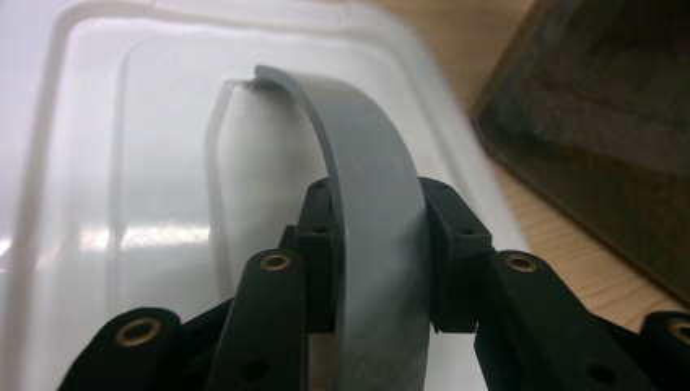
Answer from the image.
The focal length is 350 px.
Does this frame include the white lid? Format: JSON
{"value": true}
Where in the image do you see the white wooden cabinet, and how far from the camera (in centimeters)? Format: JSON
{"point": null, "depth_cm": null}
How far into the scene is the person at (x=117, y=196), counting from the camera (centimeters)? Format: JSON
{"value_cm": null}
